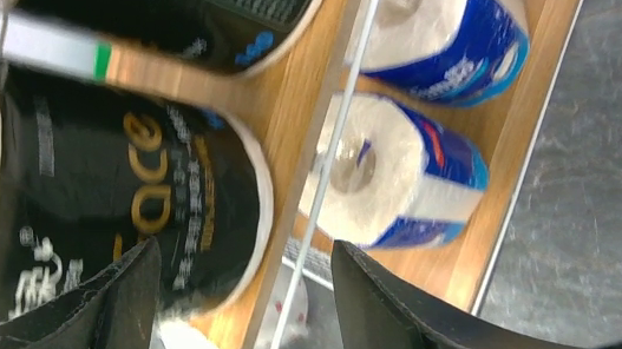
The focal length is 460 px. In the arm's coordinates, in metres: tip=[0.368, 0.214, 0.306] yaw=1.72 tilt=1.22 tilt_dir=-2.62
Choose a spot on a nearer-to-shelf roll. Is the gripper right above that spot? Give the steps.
Nearer-to-shelf roll: at (407, 188)
Going straight down, the gripper lands at: (510, 265)
Error right in the image: about -0.017 m
Error up in the image: about 0.046 m
Image right, in the arm's axes = (cos(yaw), sin(yaw)) = (cos(1.72), sin(1.72)) = (-0.149, 0.989)
Image up, in the arm's axes = (-sin(yaw), cos(yaw)) = (-0.989, -0.149)
Move = error right * image right + error up * image up = -0.017 * (-0.149, 0.989) + 0.046 * (-0.989, -0.149) = (-0.043, -0.024) m
Goal = tip + move = (0.368, 0.214) + (-0.043, -0.024) = (0.325, 0.190) m
Distance to move = sqrt((-0.043)^2 + (-0.024)^2) = 0.049 m
Lined up (within 0.02 m)? 0.049 >= 0.02, so no
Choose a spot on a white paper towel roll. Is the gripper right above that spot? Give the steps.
White paper towel roll: at (449, 43)
Going straight down, the gripper lands at: (510, 265)
Error right in the image: about 0.014 m (measured in the arm's xy plane; from this camera angle, the point appears left of the landing spot)
Error up in the image: about 0.132 m
Image right, in the arm's axes = (cos(yaw), sin(yaw)) = (cos(1.72), sin(1.72)) = (-0.149, 0.989)
Image up, in the arm's axes = (-sin(yaw), cos(yaw)) = (-0.989, -0.149)
Move = error right * image right + error up * image up = 0.014 * (-0.149, 0.989) + 0.132 * (-0.989, -0.149) = (-0.133, -0.006) m
Goal = tip + move = (0.368, 0.214) + (-0.133, -0.006) = (0.235, 0.208) m
Distance to move = sqrt((-0.133)^2 + (-0.006)^2) = 0.133 m
Lined up (within 0.02 m)? 0.133 >= 0.02, so no
